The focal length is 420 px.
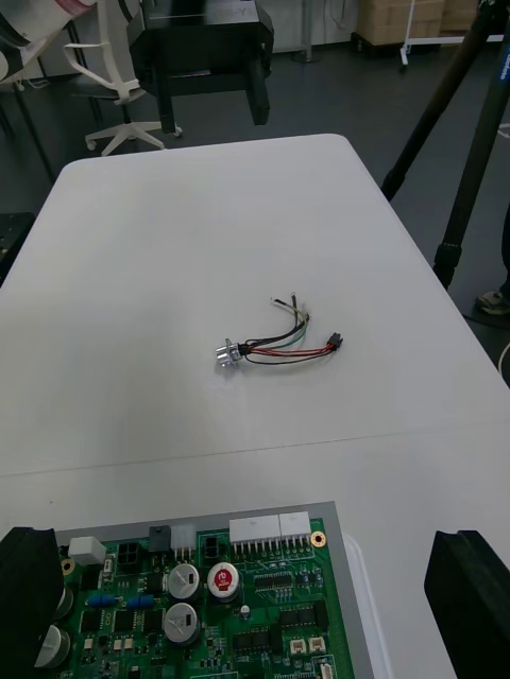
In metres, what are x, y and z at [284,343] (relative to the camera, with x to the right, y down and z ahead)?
(0.048, 0.004, 0.574)

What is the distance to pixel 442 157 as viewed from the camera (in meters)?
2.737

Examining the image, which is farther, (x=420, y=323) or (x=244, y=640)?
(x=420, y=323)

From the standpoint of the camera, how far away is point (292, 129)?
3.109m

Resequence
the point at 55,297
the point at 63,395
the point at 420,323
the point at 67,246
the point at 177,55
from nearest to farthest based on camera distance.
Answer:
the point at 177,55, the point at 63,395, the point at 420,323, the point at 55,297, the point at 67,246

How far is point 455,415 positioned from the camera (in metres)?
0.469

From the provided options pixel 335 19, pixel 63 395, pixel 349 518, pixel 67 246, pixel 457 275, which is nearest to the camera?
pixel 349 518

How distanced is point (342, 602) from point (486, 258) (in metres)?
2.102

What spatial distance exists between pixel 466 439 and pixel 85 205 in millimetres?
864

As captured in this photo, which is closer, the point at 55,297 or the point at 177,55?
the point at 177,55

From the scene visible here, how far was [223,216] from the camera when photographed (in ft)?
2.742

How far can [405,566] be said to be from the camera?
36.4cm

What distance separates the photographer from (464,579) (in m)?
0.082

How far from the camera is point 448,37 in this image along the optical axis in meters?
3.944

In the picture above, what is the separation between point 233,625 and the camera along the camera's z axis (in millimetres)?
233

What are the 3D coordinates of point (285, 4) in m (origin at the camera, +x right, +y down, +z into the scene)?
(0.348, -3.234, 3.965)

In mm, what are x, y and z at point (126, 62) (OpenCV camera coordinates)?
(-785, -1795, 2655)

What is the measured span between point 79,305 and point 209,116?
3.266 m

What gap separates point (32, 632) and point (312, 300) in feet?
1.893

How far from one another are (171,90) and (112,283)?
1.327 feet

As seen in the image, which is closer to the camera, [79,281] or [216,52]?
[216,52]

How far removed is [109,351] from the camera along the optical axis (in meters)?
0.585

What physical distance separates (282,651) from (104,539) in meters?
0.127
